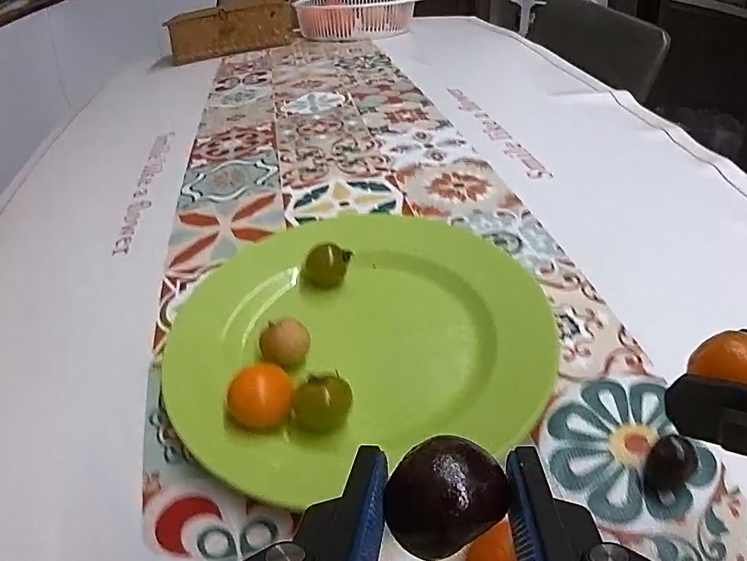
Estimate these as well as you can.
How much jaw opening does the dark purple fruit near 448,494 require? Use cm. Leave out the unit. 2.9
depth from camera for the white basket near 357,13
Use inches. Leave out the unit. 32.2
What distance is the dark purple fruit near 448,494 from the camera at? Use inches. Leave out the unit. 4.2
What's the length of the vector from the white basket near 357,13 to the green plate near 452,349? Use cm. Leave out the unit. 82.6
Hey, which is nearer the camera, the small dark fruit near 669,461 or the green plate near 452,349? small dark fruit
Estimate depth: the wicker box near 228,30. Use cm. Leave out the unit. 81.0
